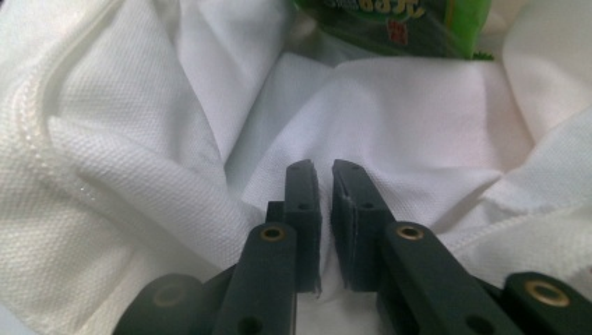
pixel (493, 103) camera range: 128 mm
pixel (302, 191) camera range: 85 mm
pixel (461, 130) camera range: 123 mm
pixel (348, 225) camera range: 79 mm
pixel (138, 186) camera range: 73 mm
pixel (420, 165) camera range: 110 mm
